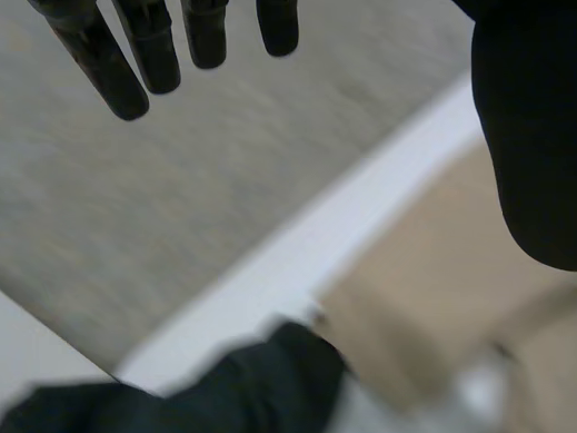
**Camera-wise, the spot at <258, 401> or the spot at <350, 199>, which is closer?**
The spot at <258, 401>.

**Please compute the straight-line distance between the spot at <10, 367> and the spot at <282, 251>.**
Approximately 16.3 in.

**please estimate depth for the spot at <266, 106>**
Approximately 25.9 in.

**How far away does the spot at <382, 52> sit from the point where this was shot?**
Approximately 26.7 in.

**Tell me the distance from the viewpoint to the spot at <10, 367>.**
Approximately 23.8 in.

